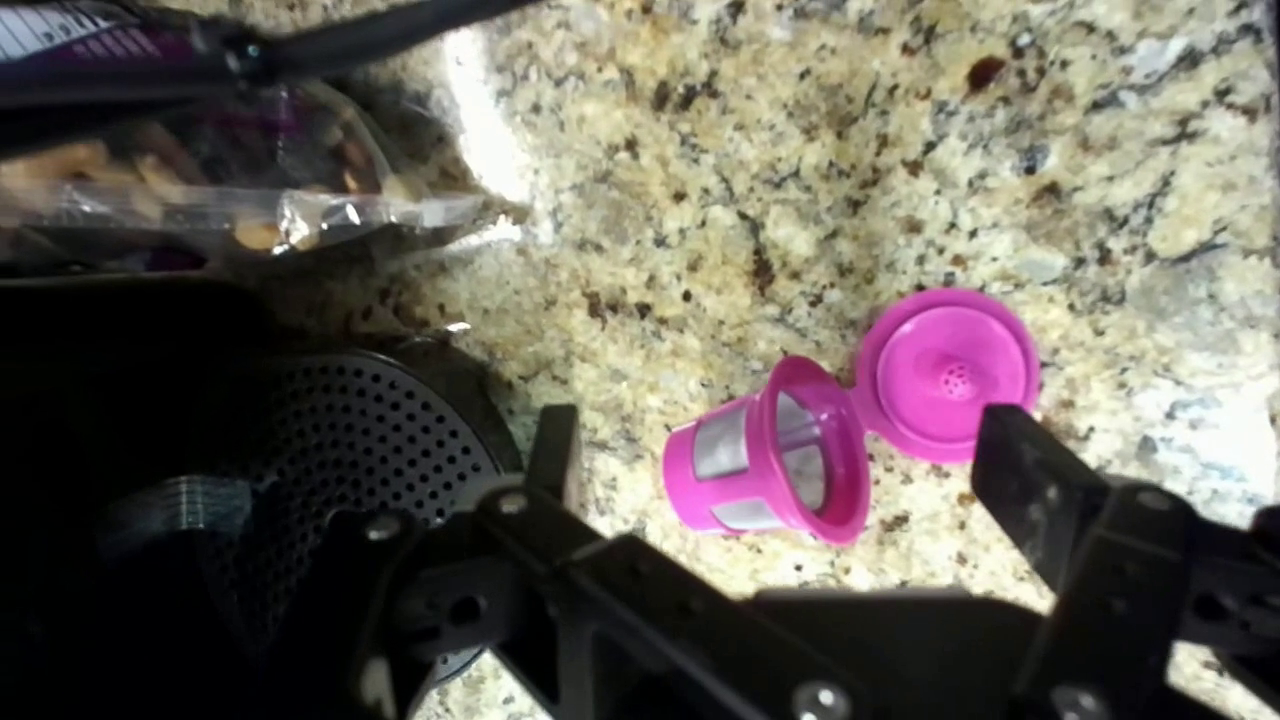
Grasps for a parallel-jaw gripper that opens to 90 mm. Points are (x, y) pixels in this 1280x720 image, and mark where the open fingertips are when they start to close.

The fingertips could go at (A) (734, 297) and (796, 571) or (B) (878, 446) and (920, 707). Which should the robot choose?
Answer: A

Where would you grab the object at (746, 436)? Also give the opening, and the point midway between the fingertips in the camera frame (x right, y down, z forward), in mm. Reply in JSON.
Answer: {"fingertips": [[657, 397], [898, 523]], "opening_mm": 72, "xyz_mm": [35, 26, 199]}

